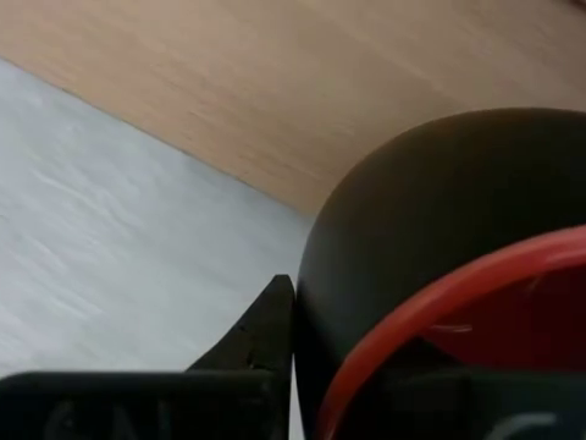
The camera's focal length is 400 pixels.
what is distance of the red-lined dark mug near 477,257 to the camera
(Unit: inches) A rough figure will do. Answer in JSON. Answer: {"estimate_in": 2}
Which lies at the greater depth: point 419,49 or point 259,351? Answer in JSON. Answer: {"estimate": "point 419,49"}
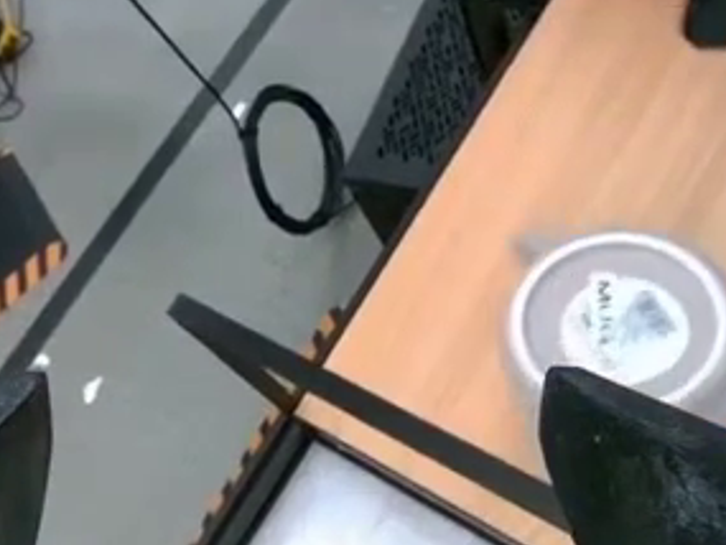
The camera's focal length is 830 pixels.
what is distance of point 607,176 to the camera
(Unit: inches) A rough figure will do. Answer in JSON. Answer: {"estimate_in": 19}
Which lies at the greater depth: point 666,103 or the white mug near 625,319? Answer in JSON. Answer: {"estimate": "point 666,103"}
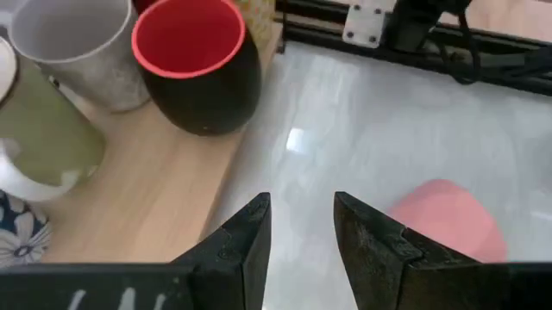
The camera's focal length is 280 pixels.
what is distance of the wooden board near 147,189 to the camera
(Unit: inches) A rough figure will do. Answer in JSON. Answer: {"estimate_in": 10}
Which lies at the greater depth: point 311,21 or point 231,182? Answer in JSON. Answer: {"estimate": "point 311,21"}
